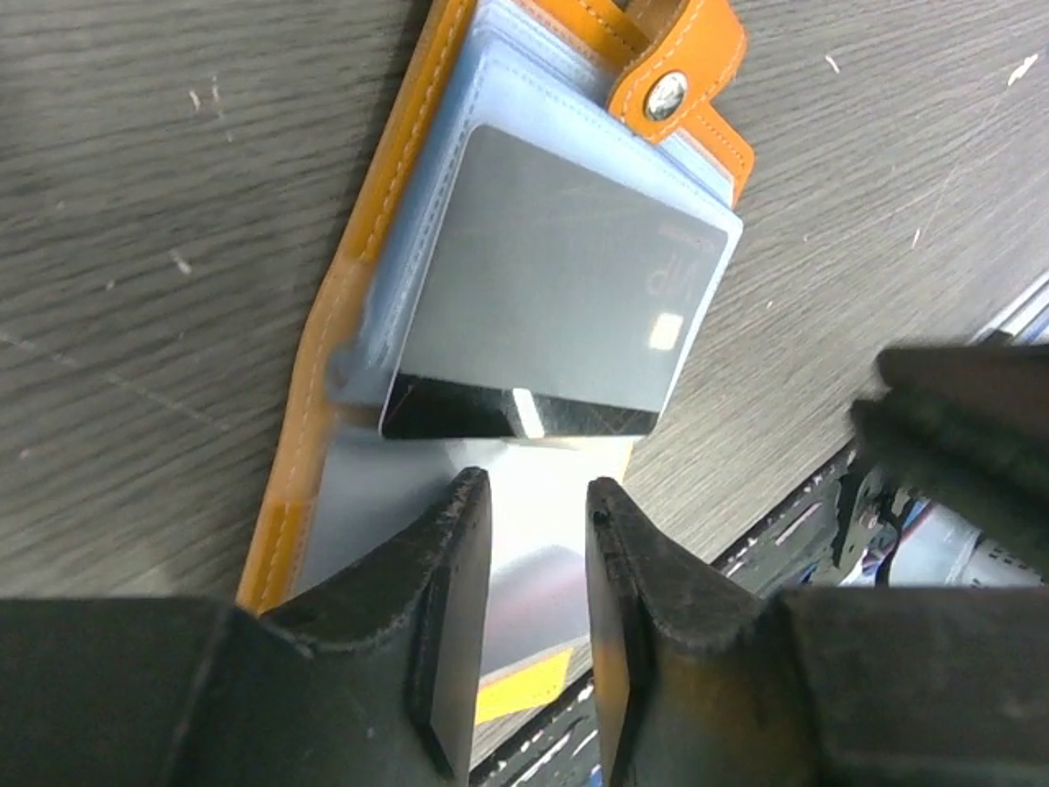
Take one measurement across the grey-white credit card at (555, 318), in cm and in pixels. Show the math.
Physical span ≈ 5.2 cm
Endpoints: (518, 436), (602, 175)
Apparent span = √((602 - 518)² + (436 - 175)²) = 274 px
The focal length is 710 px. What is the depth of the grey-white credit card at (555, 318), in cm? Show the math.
Depth = focal length × physical span / apparent span = 710 × 5.2 / 274 = 13.5 cm
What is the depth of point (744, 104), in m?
0.174
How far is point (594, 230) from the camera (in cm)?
13.4
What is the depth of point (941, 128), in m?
0.265
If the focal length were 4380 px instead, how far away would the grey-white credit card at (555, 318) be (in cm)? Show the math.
Depth = focal length × physical span / apparent span = 4380 × 5.2 / 274 = 83.1 cm
